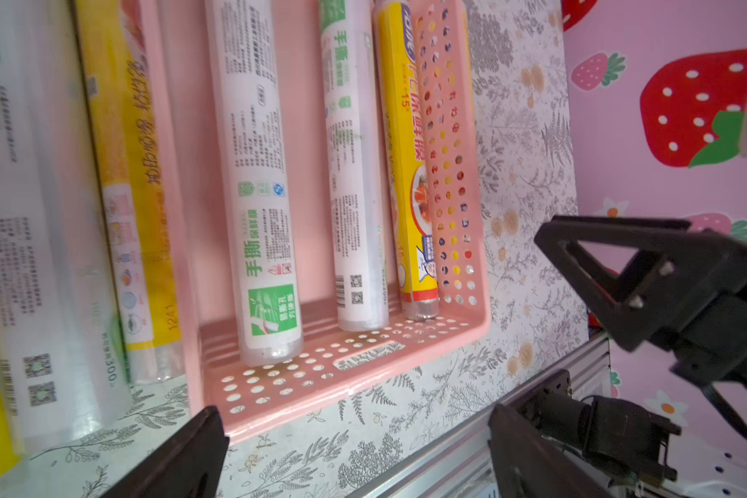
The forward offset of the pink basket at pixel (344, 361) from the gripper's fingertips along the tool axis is 0.10 m.
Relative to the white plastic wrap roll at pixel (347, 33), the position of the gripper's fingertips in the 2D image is lower.
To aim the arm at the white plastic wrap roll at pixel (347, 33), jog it 0.01 m left and 0.14 m up.
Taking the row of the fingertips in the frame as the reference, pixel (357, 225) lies above it.
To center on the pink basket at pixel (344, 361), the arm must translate left.
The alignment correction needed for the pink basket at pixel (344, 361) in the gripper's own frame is 0.01 m left and 0.08 m down.
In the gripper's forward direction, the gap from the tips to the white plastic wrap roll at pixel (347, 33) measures 0.24 m.
